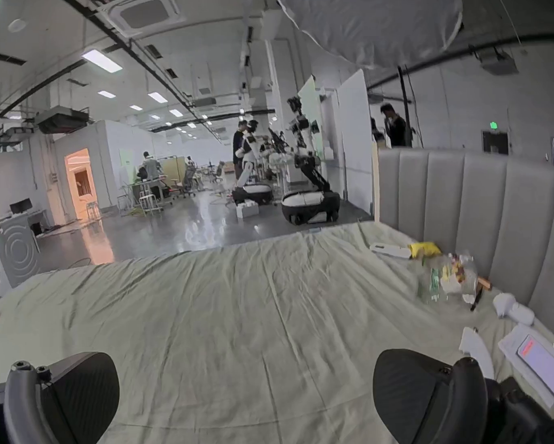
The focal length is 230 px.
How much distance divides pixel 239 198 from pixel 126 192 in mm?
4377

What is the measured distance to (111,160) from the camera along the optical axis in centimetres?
545.6

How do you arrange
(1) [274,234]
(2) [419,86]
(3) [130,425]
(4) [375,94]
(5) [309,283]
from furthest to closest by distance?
(4) [375,94] > (2) [419,86] > (1) [274,234] > (5) [309,283] > (3) [130,425]

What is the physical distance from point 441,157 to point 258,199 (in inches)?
134.36

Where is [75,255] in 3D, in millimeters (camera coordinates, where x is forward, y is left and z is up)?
(2703, 3245, -468)

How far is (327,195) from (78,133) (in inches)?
292.22

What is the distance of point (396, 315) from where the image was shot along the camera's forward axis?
44.8 cm

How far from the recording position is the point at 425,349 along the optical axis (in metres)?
0.340

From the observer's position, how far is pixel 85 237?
3648 millimetres

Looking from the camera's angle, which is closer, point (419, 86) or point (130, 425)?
point (130, 425)

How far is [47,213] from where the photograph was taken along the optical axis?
450.1 cm

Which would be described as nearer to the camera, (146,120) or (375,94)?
(146,120)

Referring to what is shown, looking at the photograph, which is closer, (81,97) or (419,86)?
(81,97)

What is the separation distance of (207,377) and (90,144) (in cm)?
777.6

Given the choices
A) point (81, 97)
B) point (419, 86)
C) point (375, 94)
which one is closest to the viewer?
point (81, 97)

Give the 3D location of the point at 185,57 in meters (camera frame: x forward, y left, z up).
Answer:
(5.581, 2.595, 5.178)

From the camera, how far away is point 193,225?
3483 mm

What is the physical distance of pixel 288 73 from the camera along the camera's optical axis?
17.370ft

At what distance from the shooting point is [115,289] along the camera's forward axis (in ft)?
2.076

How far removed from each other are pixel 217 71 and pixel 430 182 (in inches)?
314.78

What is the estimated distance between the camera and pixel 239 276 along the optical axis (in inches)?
27.21

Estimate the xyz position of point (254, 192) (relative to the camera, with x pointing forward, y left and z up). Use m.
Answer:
(3.921, 0.376, 0.518)

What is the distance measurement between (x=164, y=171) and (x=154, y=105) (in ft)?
8.249
